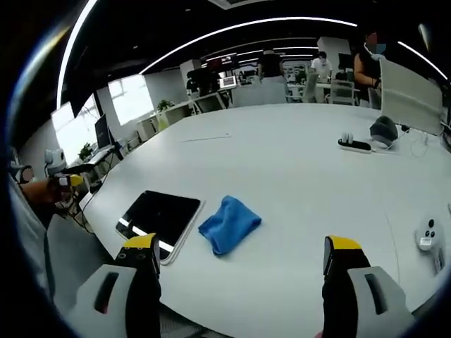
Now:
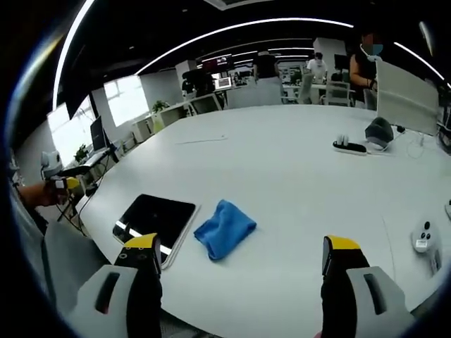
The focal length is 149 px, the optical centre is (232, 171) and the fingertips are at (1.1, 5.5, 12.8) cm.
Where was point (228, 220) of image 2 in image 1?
[233, 215]
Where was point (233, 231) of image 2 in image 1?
[238, 226]
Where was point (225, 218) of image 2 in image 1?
[229, 214]
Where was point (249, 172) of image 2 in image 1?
[254, 169]
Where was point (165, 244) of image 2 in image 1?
[168, 241]
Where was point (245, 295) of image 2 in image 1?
[249, 291]
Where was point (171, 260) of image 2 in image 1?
[174, 256]
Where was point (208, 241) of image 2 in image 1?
[213, 236]
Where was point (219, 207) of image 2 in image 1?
[224, 203]
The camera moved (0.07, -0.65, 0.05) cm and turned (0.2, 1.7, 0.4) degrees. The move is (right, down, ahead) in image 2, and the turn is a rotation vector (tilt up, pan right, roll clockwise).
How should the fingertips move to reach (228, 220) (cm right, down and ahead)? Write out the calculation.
In image 1: (233, 215)
Lens distortion: small
Without the rotation = (233, 215) rotated by (-0.2, -1.7, -0.4) degrees = (229, 216)
Shift in y = 216 − 220 = -4 px, too small to triangulate
Depth by eye ≈ 23.7 cm
Right of the camera ≈ -0.7 cm
Down from the camera ≈ 8.1 cm
From the fingertips = (right, down, depth) − fingertips = (-0.7, 8.1, 23.7) − (1.1, 5.5, 12.8) = (-1.8, 2.6, 10.9) cm
Is that point where the fingertips would close? no
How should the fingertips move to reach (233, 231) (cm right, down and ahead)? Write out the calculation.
In image 1: (238, 226)
Lens distortion: small
Without the rotation = (238, 226) rotated by (-0.2, -1.7, -0.4) degrees = (234, 227)
Shift in y = 227 − 231 = -4 px, too small to triangulate
Depth by eye ≈ 22.7 cm
Right of the camera ≈ 0.1 cm
Down from the camera ≈ 9.7 cm
From the fingertips = (right, down, depth) − fingertips = (0.1, 9.7, 22.7) − (1.1, 5.5, 12.8) = (-1.0, 4.2, 9.9) cm
Is that point where the fingertips would close? no
